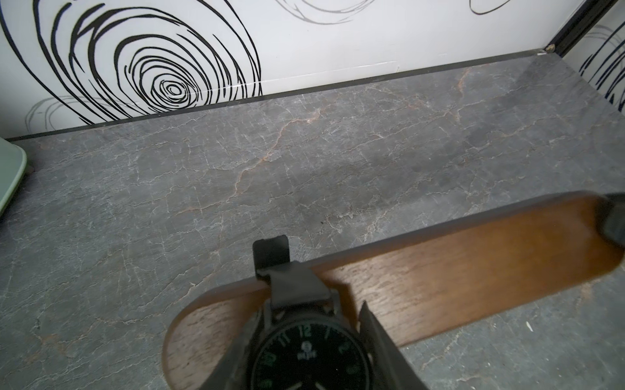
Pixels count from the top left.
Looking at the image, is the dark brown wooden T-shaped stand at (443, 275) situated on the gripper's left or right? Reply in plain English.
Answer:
The dark brown wooden T-shaped stand is positioned to the gripper's right.
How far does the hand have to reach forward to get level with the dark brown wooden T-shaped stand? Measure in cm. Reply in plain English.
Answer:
The axial distance from the jaws to the dark brown wooden T-shaped stand is 1.7 centimeters.
